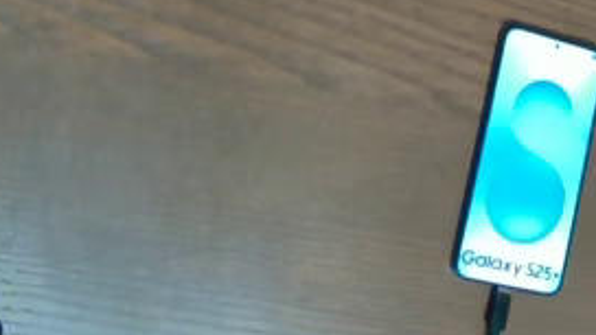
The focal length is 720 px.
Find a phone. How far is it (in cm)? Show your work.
Pixel: (511, 246)
Edge pixels: (504, 286), (556, 33)
Size in the image = sqrt((556 - 504)**2 + (286 - 33)**2) = 258 px
Physical size ~ 16.1 cm
Distance from the camera = focal length * physical size / size in the image = 720 * 16.1 / 258 = 44.9 cm
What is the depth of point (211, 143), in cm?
39.5
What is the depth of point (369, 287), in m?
0.418
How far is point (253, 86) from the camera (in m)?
0.402
